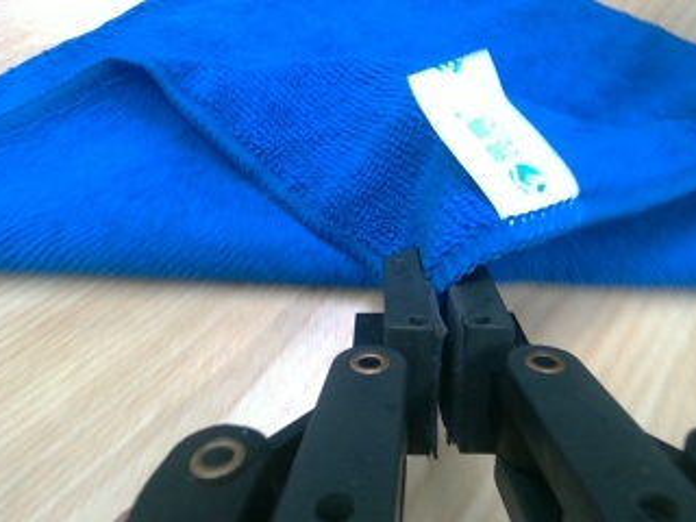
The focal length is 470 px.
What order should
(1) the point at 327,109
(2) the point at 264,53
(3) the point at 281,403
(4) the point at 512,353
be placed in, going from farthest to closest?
(2) the point at 264,53
(1) the point at 327,109
(3) the point at 281,403
(4) the point at 512,353

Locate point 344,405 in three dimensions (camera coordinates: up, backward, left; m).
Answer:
(-0.019, -0.061, 0.000)

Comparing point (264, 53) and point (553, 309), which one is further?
point (264, 53)

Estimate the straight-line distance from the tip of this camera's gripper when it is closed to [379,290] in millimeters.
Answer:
13

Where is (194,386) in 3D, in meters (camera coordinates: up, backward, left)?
(-0.031, -0.121, 0.038)

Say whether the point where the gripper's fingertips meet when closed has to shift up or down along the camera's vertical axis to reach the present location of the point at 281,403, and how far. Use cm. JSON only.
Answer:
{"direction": "down", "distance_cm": 2.8}

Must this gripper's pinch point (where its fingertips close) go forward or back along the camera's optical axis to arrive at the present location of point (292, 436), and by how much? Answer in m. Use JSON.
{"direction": "back", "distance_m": 0.046}

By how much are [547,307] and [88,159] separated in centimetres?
14.0

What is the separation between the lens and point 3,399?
4.75 inches

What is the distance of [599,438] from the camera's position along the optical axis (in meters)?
0.05

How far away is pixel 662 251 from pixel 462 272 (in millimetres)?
74

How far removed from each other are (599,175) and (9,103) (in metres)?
0.18

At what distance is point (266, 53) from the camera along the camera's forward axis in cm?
18.0

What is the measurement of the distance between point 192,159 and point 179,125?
0.02 meters

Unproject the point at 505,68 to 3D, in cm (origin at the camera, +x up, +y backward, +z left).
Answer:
(7.5, -17.9, -6.1)

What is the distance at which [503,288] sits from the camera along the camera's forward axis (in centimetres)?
12.3

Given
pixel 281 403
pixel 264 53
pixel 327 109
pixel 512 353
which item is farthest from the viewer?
pixel 264 53

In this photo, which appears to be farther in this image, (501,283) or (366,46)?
(366,46)

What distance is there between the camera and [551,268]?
0.408 ft

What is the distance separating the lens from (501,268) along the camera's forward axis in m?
0.12

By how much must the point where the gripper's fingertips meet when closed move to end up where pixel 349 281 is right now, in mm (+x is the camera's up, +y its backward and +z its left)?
(2, -8, 17)

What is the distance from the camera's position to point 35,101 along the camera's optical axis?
157mm

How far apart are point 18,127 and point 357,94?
4.18 inches

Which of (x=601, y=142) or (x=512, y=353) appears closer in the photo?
(x=512, y=353)

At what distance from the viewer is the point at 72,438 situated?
0.379 ft

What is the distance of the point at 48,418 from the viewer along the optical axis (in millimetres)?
118
